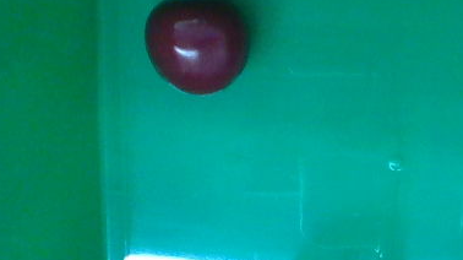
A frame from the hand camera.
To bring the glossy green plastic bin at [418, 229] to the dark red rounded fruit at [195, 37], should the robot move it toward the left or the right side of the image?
Left.
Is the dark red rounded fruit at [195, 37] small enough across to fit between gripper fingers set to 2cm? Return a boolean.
False
